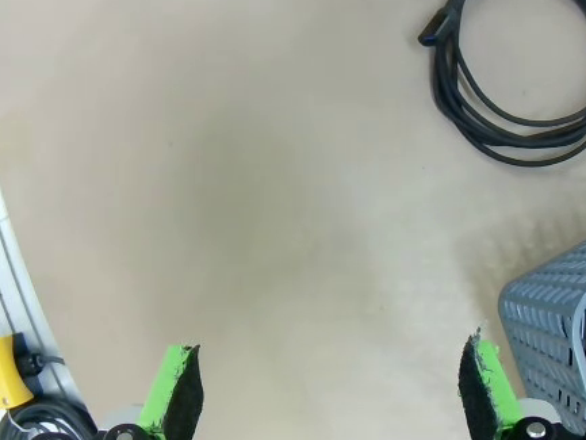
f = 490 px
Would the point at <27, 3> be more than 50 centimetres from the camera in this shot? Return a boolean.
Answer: false
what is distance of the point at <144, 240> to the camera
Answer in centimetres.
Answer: 33.3 centimetres
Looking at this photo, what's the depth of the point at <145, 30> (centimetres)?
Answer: 33.9 centimetres
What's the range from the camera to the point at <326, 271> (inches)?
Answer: 12.9 inches
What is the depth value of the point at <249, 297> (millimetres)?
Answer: 329 millimetres
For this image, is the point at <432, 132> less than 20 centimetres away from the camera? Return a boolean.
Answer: false
